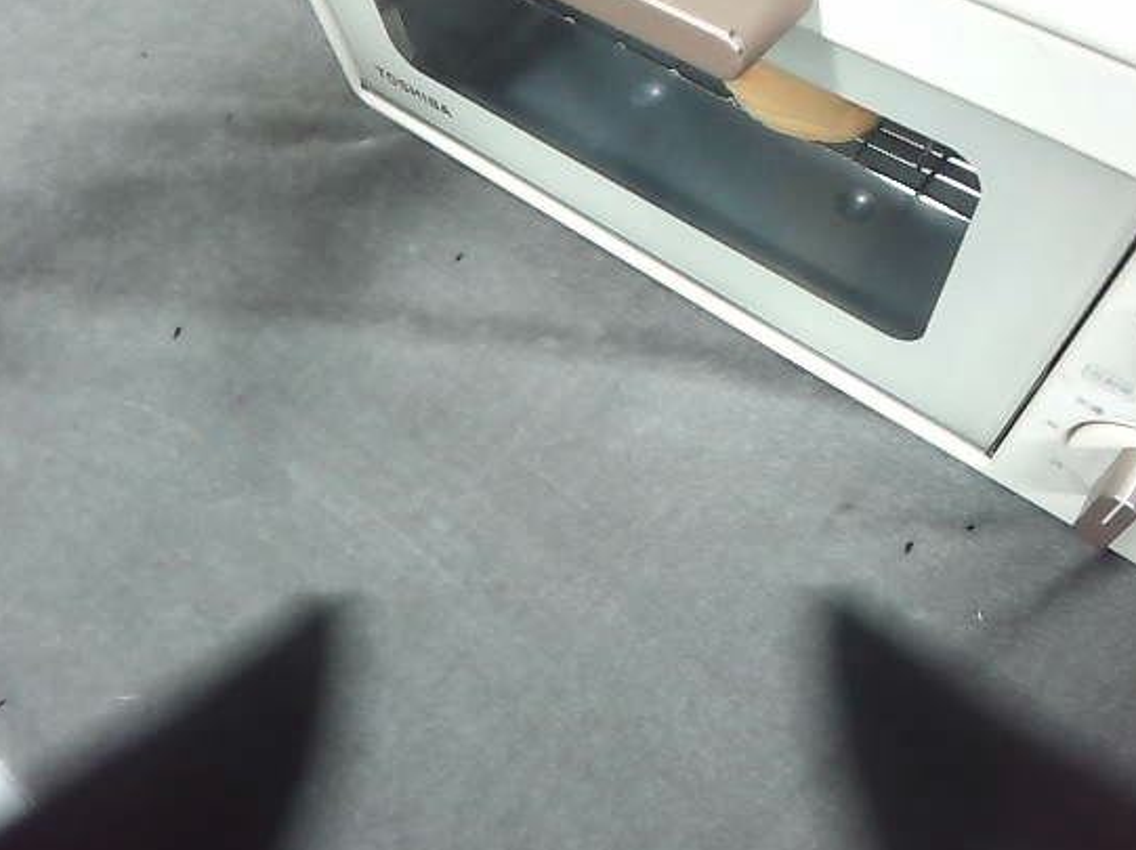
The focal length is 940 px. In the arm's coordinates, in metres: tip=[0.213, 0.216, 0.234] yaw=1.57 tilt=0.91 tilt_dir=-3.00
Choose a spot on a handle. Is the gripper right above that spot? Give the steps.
Handle: at (708, 5)
Spot straight below the gripper: (690, 812)
Gap right in the picture ~ 0.023 m
Gap up in the picture ~ 0.130 m
Picture right, in the arm's axes = (cos(yaw), sin(yaw)) = (cos(1.57), sin(1.57)) = (0.001, 1.000)
Picture up, in the arm's axes = (-sin(yaw), cos(yaw)) = (-1.000, 0.001)
Move = gap right * picture right + gap up * picture up = 0.023 * (0.001, 1.000) + 0.130 * (-1.000, 0.001) = (-0.130, 0.023) m
New position = tip + move = (0.213, 0.216) + (-0.130, 0.023) = (0.083, 0.239) m
Length of the move = sqrt((-0.130)**2 + 0.023**2) = 0.132 m
Lined up (within 0.02 m)? 0.132 >= 0.02, so no
